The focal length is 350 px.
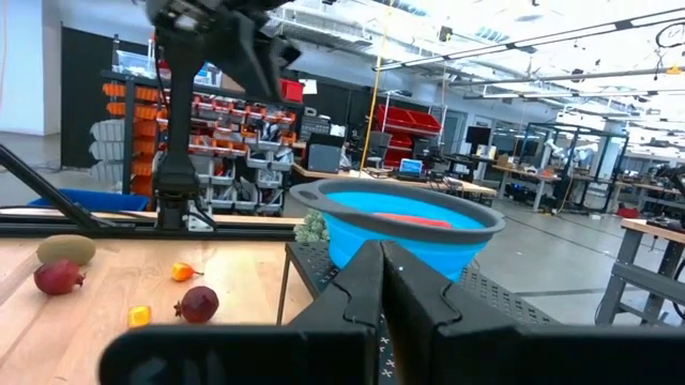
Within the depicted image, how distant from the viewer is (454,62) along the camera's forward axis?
5723mm

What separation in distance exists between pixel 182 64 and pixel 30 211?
0.461m

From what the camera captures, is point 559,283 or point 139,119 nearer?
point 139,119

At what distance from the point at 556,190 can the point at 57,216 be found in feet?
23.284

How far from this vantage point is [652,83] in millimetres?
5358

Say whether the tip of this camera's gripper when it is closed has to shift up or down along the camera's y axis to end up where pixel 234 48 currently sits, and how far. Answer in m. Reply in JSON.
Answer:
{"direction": "up", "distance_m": 0.161}

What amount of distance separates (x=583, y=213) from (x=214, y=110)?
6.806 m

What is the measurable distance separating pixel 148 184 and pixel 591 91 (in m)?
6.549

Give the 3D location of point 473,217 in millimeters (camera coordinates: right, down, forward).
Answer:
(148, 25, 397)

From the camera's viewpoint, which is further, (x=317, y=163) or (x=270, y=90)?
(x=317, y=163)

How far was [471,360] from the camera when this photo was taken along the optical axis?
4.5 cm

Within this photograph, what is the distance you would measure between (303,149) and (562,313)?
7.937 feet

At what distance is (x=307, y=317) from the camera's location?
2.38 inches

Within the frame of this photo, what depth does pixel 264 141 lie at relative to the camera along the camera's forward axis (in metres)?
2.368

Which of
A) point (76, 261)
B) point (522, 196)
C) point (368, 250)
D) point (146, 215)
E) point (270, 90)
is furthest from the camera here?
point (522, 196)

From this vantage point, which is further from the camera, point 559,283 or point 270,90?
point 559,283

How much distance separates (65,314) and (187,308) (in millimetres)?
149

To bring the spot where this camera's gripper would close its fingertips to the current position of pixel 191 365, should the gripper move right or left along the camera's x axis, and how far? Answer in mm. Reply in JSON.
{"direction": "left", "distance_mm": 27}

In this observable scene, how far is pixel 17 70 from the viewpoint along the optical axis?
14.051ft

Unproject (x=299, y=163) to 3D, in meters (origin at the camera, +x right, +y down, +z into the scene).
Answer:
(-0.345, -0.251, 2.656)

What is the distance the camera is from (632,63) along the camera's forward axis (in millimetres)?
5231

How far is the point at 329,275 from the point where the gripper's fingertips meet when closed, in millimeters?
251

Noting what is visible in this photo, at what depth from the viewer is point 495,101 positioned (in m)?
5.961

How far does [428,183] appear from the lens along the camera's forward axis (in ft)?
9.511

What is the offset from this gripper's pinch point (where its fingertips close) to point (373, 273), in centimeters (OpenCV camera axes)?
(-0.4, -0.1, -2.9)

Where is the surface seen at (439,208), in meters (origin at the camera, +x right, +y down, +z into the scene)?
(0.120, 0.015, 0.438)

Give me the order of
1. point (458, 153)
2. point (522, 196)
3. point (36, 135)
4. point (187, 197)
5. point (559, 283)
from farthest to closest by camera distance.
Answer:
point (522, 196) → point (458, 153) → point (36, 135) → point (559, 283) → point (187, 197)
